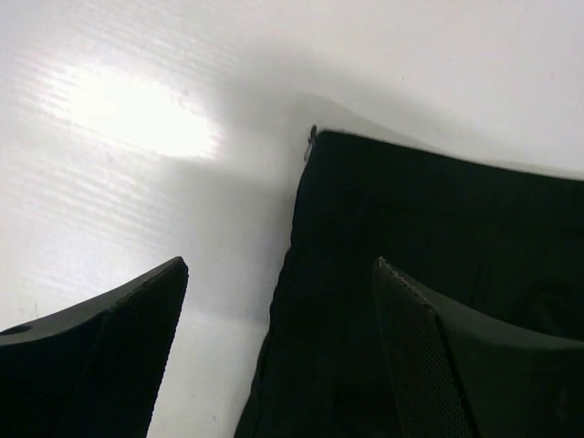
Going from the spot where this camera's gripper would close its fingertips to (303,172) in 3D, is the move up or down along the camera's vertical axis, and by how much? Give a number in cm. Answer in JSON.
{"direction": "up", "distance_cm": 4.6}

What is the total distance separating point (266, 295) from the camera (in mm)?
226

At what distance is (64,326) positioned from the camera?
78 mm

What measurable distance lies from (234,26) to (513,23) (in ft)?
0.529

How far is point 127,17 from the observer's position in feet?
0.588

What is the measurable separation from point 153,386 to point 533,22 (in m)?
0.270

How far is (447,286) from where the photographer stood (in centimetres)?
23.6

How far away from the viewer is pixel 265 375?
0.230 meters

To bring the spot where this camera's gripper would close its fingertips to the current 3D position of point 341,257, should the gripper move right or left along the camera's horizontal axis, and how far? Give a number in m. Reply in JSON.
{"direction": "right", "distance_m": 0.037}

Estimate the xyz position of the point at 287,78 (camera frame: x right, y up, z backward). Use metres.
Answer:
(-0.002, 0.079, -0.197)

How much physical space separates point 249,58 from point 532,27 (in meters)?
0.168

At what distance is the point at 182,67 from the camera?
0.188 meters

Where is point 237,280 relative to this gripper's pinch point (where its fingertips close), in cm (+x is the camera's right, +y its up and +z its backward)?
(-2.7, -1.9, -7.1)

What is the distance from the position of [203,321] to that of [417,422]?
155 mm

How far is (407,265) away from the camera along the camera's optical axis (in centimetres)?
23.0

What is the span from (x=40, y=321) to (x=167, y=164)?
0.128 m

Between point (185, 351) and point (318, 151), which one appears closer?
point (318, 151)

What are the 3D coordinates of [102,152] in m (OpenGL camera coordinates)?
(-0.102, 0.038, -0.193)

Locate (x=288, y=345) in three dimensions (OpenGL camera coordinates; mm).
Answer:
(-2, -78, -228)

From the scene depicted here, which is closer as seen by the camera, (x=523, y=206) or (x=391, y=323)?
(x=391, y=323)

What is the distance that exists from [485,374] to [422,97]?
18.3 cm

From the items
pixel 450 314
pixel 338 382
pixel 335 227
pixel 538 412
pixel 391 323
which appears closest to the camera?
pixel 538 412

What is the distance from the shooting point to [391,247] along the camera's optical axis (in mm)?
225

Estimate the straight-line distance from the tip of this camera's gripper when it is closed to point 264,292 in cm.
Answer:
8.1

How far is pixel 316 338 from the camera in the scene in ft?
0.753

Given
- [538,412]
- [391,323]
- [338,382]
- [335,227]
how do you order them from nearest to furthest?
[538,412], [391,323], [335,227], [338,382]

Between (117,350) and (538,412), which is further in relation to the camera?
(117,350)
